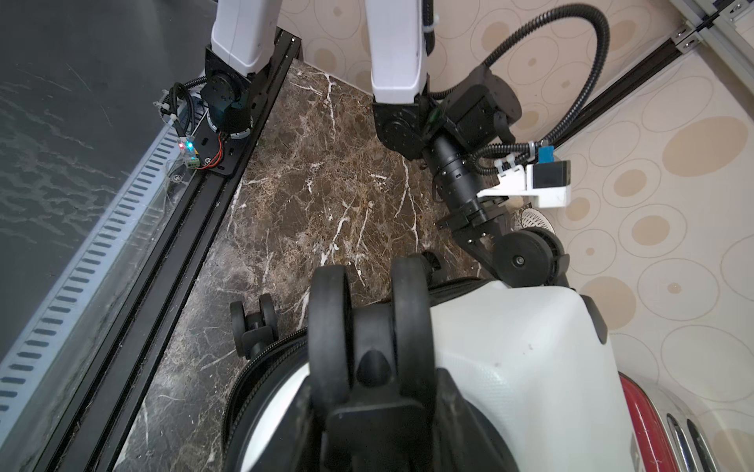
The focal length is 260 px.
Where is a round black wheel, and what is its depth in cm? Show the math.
Location: (331, 323)
Opposite edges: (308, 342), (350, 342)
Apparent size = 350 − 308 = 42 px
Real size ≈ 1.2 cm
Depth = focal length × real size ÷ apparent size = 260 × 1.2 ÷ 42 = 7.4 cm
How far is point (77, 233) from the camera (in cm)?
32.9
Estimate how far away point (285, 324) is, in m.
0.39
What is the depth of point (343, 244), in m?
0.47
